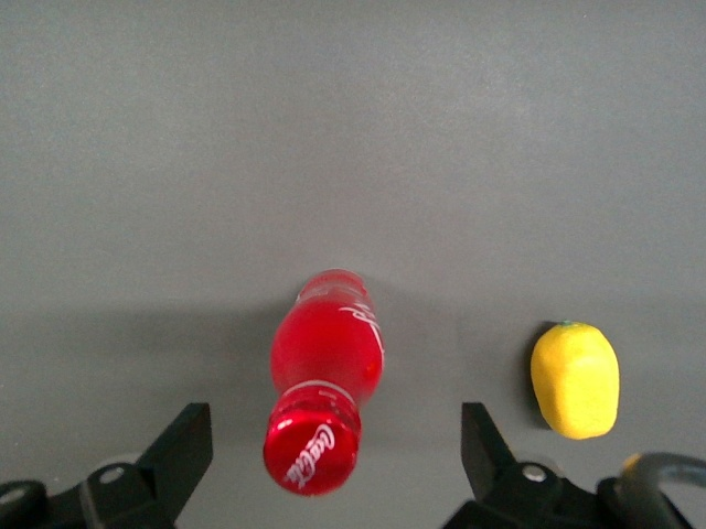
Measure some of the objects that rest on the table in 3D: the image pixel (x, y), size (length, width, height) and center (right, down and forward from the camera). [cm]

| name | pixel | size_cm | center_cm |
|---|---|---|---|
| red plastic bottle | [327, 359] | [4.3, 3.0, 19.6] | [-1.1, 3.0, 20.2] |
| yellow toy lemon | [575, 377] | [7.3, 4.6, 4.5] | [14.7, 7.5, 28.9] |

